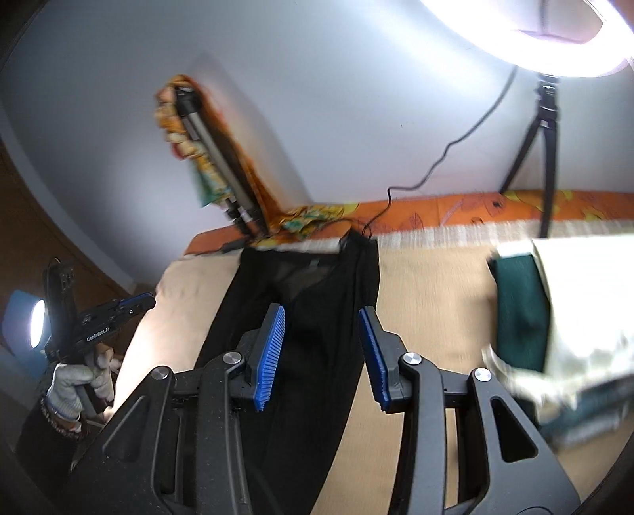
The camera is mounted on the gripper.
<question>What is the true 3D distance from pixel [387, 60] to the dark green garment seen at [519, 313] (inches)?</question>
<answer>11.6 in</answer>
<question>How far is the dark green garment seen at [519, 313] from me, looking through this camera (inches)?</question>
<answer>5.8 in</answer>
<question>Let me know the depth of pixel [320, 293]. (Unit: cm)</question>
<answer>28.9 cm</answer>
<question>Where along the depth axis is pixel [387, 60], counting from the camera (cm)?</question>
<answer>21.2 cm</answer>
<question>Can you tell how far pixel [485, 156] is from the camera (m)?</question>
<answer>0.260 m</answer>
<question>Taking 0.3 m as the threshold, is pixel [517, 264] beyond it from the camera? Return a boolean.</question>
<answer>False</answer>
